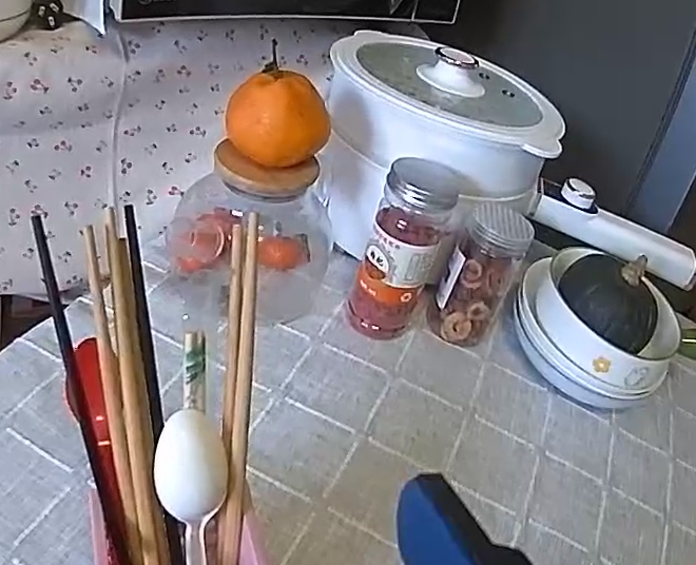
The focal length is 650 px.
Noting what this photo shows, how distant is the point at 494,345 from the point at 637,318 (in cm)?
14.0

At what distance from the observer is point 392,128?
1.760 feet

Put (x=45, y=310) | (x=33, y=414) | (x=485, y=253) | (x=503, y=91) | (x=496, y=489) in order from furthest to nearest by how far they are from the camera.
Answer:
1. (x=45, y=310)
2. (x=503, y=91)
3. (x=485, y=253)
4. (x=496, y=489)
5. (x=33, y=414)

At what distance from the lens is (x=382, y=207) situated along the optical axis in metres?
0.511

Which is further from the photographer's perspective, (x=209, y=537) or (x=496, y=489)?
(x=496, y=489)

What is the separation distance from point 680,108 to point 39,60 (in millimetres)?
758

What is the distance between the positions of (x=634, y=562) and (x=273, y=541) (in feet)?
0.960

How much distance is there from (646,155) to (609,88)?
4.09 inches

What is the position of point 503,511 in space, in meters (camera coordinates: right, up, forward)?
(0.123, -0.164, 0.453)

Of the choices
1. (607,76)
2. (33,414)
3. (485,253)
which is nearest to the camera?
(33,414)

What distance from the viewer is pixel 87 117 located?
24.18 inches

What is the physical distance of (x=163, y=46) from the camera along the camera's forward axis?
619 mm

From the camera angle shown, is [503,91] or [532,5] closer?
[503,91]

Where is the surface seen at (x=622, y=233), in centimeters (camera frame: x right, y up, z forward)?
(28.6, 5.1, 62.5)

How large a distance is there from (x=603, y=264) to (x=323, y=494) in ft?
1.057

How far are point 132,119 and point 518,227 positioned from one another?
16.22 inches

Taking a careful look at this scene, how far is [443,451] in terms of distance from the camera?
0.483m

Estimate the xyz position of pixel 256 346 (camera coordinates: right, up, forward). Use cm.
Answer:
(-7.3, -5.1, 51.3)

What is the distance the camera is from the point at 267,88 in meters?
0.452

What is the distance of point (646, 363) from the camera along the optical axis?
0.520 meters

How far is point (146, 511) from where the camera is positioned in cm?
26.7

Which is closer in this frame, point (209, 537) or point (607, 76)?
point (209, 537)

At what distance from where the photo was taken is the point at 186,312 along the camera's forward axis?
0.519 metres
